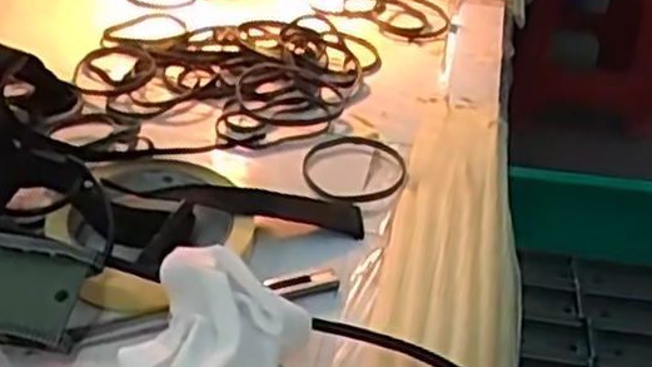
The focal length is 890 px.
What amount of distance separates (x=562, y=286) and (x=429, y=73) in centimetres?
26.4

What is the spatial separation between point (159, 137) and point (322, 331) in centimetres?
20.0

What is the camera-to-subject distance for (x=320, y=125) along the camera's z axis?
0.552m

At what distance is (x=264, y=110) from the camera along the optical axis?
0.564m

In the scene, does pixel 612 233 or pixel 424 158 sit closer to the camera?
pixel 424 158

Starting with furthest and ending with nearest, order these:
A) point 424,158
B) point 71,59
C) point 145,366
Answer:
point 71,59, point 424,158, point 145,366

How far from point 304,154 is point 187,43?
15.0 centimetres

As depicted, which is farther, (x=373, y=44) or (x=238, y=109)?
(x=373, y=44)

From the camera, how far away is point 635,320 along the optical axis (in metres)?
0.756

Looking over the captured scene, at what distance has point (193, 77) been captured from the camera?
589 mm

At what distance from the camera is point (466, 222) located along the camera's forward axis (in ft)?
1.548

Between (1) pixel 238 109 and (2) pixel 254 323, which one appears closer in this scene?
(2) pixel 254 323

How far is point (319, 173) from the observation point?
0.511 m

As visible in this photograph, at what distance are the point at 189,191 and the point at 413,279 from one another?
121 millimetres

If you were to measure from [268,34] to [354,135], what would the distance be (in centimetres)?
12.1

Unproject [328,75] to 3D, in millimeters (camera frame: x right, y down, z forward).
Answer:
(2, -71, 589)

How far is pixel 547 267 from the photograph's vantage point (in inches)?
31.72

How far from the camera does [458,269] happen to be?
17.37 inches

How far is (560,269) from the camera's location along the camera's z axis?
0.806m

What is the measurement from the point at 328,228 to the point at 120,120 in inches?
6.34

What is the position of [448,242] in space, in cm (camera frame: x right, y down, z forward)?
(6.3, 3.0, 45.6)

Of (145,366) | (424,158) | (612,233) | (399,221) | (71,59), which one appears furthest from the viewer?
(612,233)

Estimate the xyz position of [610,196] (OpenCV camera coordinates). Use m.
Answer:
(0.261, 0.011, 0.809)
